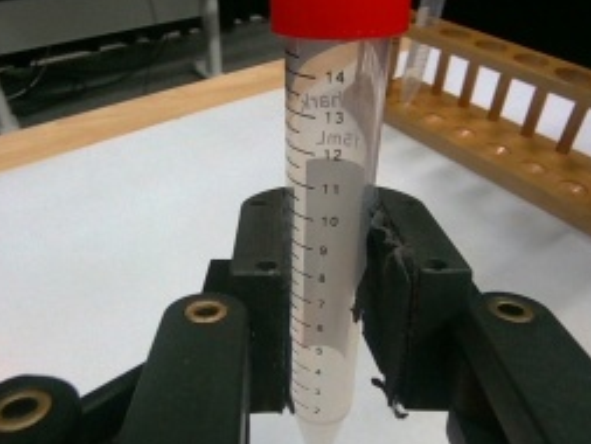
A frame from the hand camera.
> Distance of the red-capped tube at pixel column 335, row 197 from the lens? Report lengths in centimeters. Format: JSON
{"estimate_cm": 7.7}
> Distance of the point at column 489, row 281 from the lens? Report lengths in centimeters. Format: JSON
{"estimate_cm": 29.8}
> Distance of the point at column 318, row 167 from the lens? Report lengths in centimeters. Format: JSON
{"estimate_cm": 7.4}
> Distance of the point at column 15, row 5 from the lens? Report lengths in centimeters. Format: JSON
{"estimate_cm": 144.3}
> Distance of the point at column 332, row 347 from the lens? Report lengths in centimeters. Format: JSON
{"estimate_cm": 9.8}
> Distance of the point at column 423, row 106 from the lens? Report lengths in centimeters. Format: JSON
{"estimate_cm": 43.3}
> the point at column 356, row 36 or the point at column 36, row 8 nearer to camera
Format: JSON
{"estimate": "point at column 356, row 36"}
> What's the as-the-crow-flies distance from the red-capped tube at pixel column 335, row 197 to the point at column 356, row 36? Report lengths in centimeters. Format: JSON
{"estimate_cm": 2.3}
